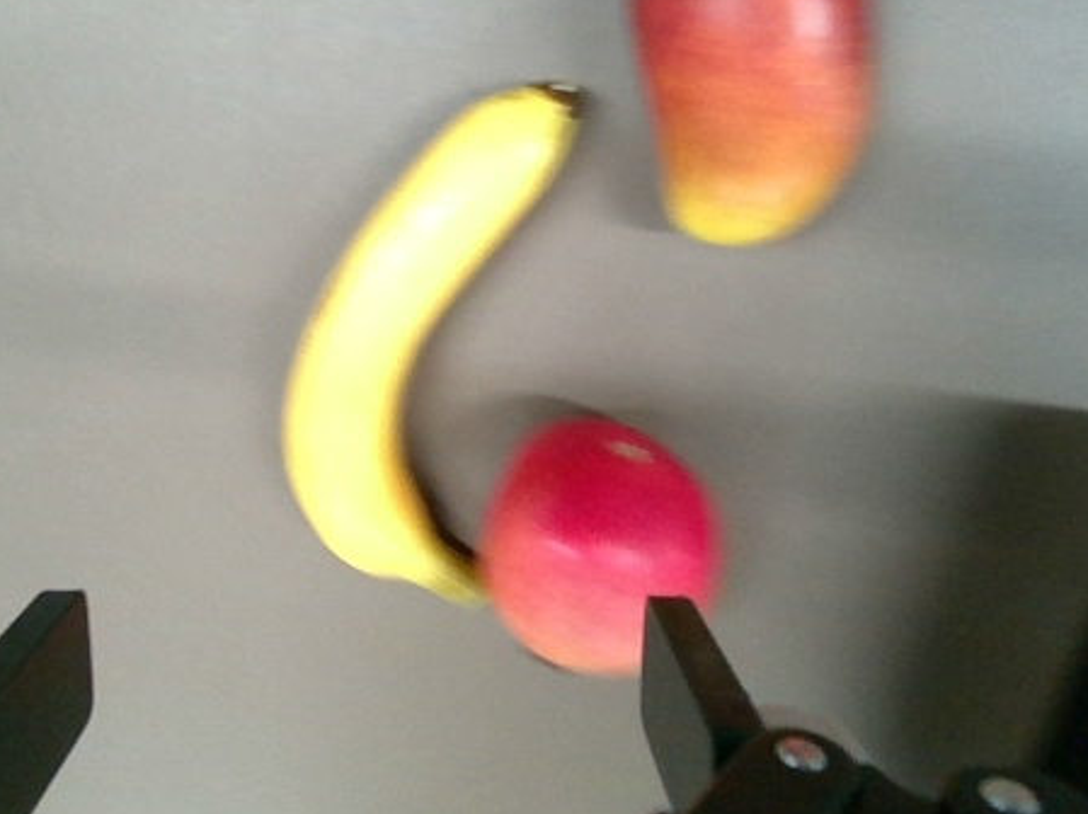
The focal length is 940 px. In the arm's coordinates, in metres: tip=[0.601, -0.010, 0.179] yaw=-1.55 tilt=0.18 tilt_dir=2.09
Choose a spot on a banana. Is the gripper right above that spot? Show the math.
Banana: at (495, 158)
Going straight down, the gripper lands at: (477, 368)
Gap right in the picture ≈ 0.010 m
Gap up in the picture ≈ 0.078 m
Picture right, in the arm's axes = (cos(yaw), sin(yaw)) = (cos(-1.55), sin(-1.55)) = (0.021, -1.000)
Picture up, in the arm's axes = (-sin(yaw), cos(yaw)) = (1.000, 0.021)
Move = gap right × picture right + gap up × picture up = 0.010 × (0.021, -1.000) + 0.078 × (1.000, 0.021) = (0.078, -0.008) m
New position = tip + move = (0.601, -0.010) + (0.078, -0.008) = (0.679, -0.018) m
Distance to move = √(0.078² + (-0.008)²) = 0.078 m
Lined up (within 0.02 m)? 0.078 ≥ 0.02, so no
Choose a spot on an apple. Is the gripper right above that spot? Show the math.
Apple: at (602, 526)
Going straight down, the gripper lands at: (477, 368)
Gap right in the picture ≈ 0.043 m
Gap up in the picture ≈ -0.031 m
Picture right, in the arm's axes = (cos(yaw), sin(yaw)) = (cos(-1.55), sin(-1.55)) = (0.021, -1.000)
Picture up, in the arm's axes = (-sin(yaw), cos(yaw)) = (1.000, 0.021)
Move = gap right × picture right + gap up × picture up = 0.043 × (0.021, -1.000) + (-0.031) × (1.000, 0.021) = (-0.030, -0.044) m
New position = tip + move = (0.601, -0.010) + (-0.030, -0.044) = (0.571, -0.054) m
Distance to move = √((-0.030)² + (-0.044)²) = 0.053 m
Lined up (within 0.02 m)? 0.053 ≥ 0.02, so no
